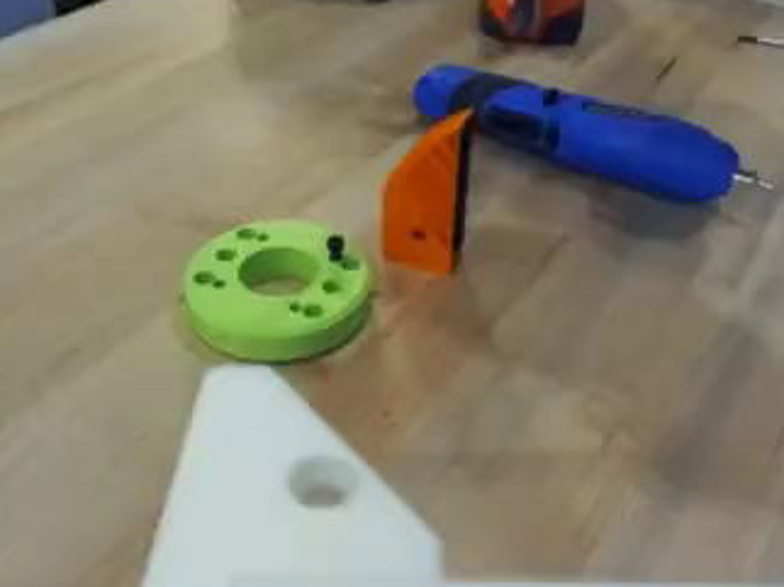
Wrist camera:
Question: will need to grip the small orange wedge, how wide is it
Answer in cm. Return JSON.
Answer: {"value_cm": 4.2}

